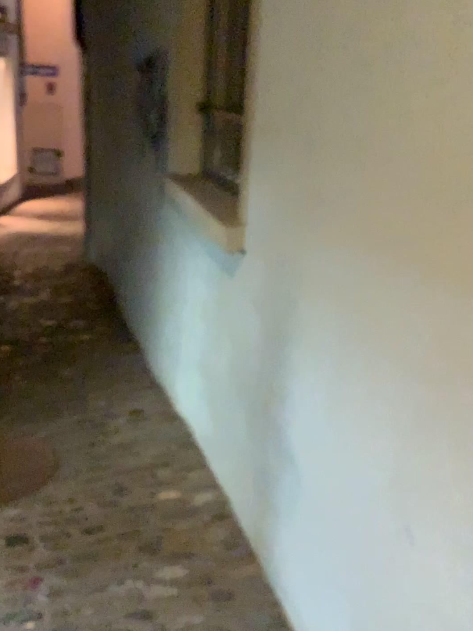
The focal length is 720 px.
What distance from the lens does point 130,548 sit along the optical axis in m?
2.35

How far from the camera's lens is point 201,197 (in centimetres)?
307

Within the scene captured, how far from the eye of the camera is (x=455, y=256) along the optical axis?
3.97 feet

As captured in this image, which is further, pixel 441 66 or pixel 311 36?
pixel 311 36

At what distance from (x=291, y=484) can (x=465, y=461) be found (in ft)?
3.14

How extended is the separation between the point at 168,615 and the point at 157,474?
848mm

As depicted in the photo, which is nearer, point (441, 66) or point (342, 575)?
point (441, 66)

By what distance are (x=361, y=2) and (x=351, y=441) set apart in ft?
3.24

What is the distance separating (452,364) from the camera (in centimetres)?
123

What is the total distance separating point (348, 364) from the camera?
66.7 inches

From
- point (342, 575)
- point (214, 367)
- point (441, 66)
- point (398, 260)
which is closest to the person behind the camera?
point (441, 66)

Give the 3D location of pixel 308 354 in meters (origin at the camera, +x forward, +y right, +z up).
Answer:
(1.96, 0.20, -0.11)

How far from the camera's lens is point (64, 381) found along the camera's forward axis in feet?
12.6

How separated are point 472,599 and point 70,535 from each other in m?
1.58

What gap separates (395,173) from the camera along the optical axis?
56.9 inches

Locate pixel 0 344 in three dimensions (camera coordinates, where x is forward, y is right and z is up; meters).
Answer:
(4.30, -1.42, -0.17)

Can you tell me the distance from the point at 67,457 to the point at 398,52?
7.11ft

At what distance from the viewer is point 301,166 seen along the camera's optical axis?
2.00m

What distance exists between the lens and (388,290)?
1.49 m

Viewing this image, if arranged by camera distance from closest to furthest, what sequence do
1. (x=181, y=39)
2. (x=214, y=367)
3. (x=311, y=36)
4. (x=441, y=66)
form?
(x=441, y=66) → (x=311, y=36) → (x=214, y=367) → (x=181, y=39)

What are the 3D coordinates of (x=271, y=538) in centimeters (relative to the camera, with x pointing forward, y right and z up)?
(228, 11, -70)

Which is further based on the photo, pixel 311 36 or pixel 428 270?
pixel 311 36

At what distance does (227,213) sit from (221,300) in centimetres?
36
